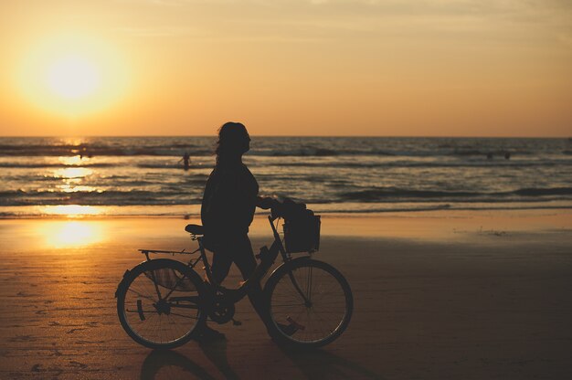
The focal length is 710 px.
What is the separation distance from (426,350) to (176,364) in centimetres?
193

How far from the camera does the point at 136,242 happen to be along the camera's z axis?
1188 centimetres

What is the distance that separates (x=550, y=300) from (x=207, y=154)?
64604 mm

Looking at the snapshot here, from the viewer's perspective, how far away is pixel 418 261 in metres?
9.95

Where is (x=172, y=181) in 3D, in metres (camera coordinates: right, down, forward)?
(-5.73, -0.44, 35.66)

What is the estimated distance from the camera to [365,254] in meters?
10.5

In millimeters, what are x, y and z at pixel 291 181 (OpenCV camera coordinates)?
(254, -440, 35875)

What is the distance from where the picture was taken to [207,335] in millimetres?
5793

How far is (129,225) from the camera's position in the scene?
14719mm

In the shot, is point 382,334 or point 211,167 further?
point 211,167

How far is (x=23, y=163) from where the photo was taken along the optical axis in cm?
5303

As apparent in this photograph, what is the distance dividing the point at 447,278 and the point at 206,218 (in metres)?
4.22

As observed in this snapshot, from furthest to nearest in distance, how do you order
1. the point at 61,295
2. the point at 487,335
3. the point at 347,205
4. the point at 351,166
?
the point at 351,166, the point at 347,205, the point at 61,295, the point at 487,335

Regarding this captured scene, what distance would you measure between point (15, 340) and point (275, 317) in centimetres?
213

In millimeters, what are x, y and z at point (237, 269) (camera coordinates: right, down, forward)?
(-627, 1026, 9094)

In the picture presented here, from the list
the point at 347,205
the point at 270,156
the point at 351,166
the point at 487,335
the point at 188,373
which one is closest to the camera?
the point at 188,373

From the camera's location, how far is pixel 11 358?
5289 millimetres

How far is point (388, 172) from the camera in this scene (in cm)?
4316

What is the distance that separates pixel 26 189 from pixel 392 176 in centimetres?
1919

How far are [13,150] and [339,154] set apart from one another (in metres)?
34.9

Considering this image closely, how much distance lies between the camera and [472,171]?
44.2 m

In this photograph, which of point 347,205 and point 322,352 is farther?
point 347,205

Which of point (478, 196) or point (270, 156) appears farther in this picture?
point (270, 156)
